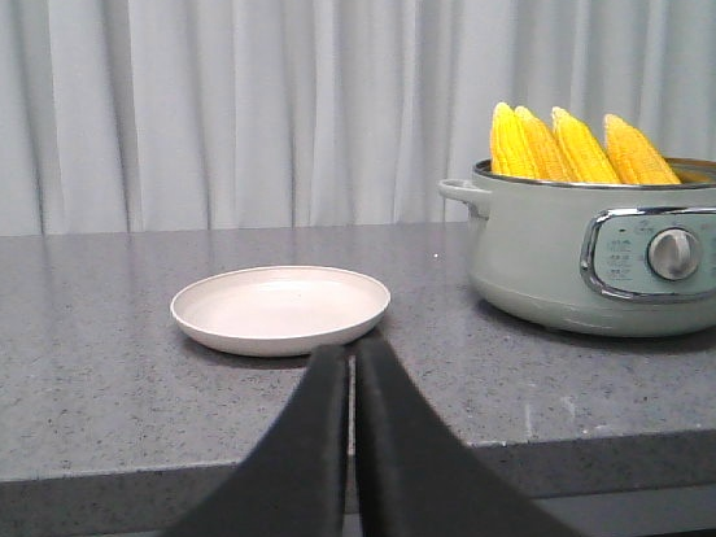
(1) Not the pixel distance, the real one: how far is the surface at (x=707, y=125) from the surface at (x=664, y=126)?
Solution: around 7.1 cm
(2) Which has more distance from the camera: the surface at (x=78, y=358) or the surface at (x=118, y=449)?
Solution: the surface at (x=78, y=358)
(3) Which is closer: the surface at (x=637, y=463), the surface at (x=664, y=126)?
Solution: the surface at (x=637, y=463)
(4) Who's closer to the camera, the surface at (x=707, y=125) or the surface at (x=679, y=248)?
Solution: the surface at (x=679, y=248)
